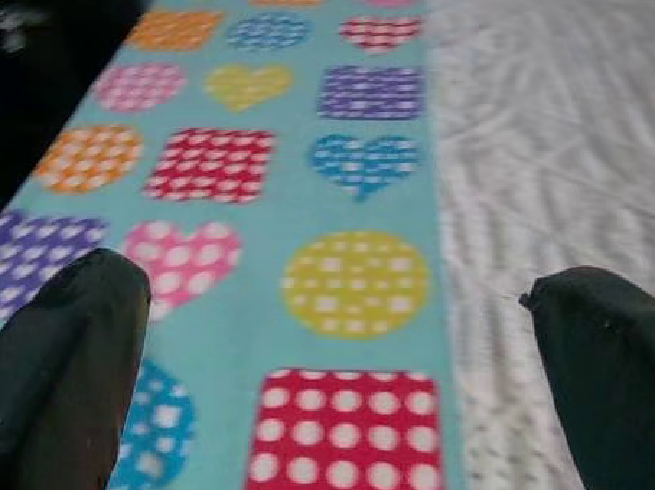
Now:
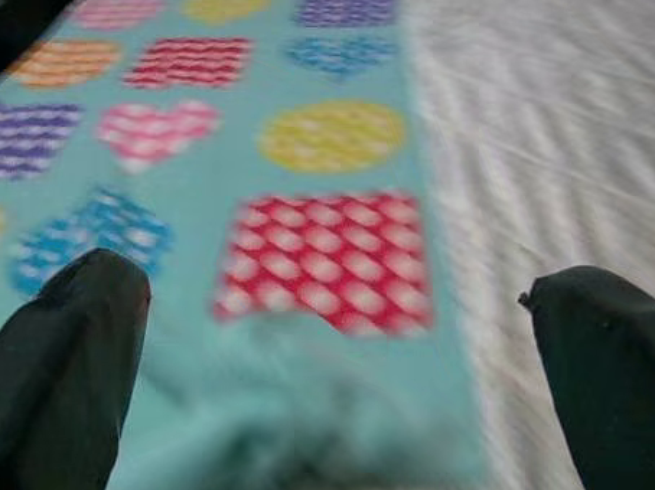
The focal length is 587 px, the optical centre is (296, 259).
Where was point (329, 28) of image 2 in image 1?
[352, 120]
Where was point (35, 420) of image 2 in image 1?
on the gripper
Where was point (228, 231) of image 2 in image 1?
[248, 414]
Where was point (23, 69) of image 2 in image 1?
[46, 167]
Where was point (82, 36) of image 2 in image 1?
[103, 121]
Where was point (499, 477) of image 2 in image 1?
out of view
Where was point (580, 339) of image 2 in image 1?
on the gripper
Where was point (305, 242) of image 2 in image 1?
[324, 436]
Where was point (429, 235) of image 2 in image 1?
[447, 433]
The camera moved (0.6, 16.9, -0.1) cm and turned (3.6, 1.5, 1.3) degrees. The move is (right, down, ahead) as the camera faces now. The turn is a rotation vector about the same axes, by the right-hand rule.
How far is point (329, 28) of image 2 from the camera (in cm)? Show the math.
Same point in image 1: (352, 120)
Lens distortion: small
Without the rotation = (352, 120) rotated by (-3.6, -1.5, -1.3) degrees = (333, 158)
Parallax in y = 158 - 28 = 130 px
Pixels from centre = 158 - 259 = -101 px
Depth = (focal length * move down - pixels from centre * move ahead) / parallax = (587 * 16.9 - (-101) * (-0.1)) / 130 = (9920.3 - 10.1) / 130 = 9910.2 / 130 = 76.2 cm
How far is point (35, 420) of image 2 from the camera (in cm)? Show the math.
Same point in image 1: it moves with the camera, so can't triangulate
Estimated depth: about 5.9 cm
